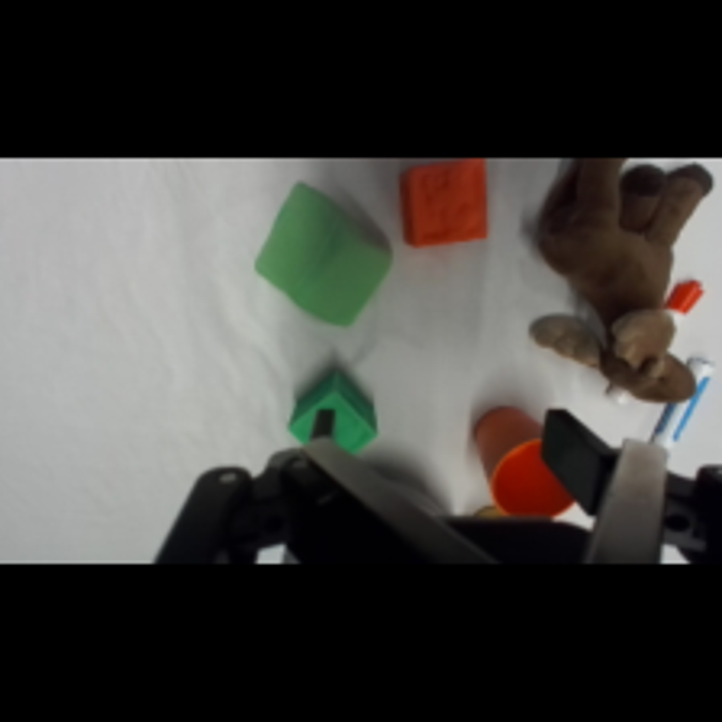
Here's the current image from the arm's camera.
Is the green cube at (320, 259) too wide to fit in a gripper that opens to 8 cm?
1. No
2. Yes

2. Yes

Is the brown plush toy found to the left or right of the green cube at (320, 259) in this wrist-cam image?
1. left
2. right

2. right

